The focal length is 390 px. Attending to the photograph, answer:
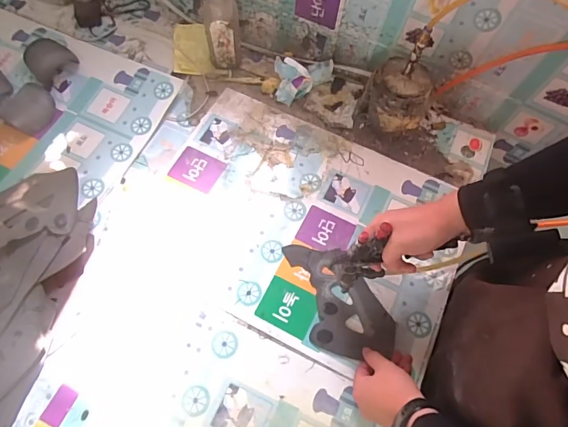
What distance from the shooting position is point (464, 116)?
0.78m

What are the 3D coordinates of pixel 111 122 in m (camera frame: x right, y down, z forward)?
(-0.337, -0.178, 0.754)

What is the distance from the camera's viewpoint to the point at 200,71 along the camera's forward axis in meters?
0.82

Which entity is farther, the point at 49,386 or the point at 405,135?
the point at 405,135

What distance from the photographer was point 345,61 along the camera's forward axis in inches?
31.85

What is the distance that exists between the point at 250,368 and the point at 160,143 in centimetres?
43.9

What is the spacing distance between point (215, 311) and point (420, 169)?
0.45 meters

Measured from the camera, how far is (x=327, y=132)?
0.76 metres

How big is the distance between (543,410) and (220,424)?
1.308 ft

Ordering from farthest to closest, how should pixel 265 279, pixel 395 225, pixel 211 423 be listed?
pixel 265 279, pixel 211 423, pixel 395 225

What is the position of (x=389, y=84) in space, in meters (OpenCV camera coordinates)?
(0.179, -0.219, 0.654)

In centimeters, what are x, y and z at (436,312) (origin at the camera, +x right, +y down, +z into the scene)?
(24.7, 15.9, 62.2)

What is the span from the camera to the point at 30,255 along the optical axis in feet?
1.98

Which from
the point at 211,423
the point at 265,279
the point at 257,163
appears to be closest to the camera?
the point at 211,423

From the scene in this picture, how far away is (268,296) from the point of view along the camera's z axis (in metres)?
0.62

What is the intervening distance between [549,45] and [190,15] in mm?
706

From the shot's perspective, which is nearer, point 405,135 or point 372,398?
point 372,398

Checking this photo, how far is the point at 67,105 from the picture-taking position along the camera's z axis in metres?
0.77

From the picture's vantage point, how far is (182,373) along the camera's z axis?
56.7 centimetres

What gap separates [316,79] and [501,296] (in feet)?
1.84

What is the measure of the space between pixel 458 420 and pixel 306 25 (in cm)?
72.4

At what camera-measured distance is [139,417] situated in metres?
0.54

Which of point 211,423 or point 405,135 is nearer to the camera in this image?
point 211,423
